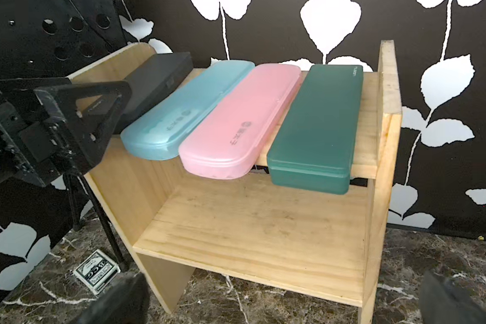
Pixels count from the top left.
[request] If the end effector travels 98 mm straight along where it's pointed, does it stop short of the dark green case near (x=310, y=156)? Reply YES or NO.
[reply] YES.
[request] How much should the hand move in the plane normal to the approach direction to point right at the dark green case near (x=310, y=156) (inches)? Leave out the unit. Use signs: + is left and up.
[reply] [-0.9, -1.4]
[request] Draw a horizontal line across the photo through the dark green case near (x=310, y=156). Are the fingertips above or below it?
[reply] Below.
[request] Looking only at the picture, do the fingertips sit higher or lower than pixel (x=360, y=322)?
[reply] Higher.
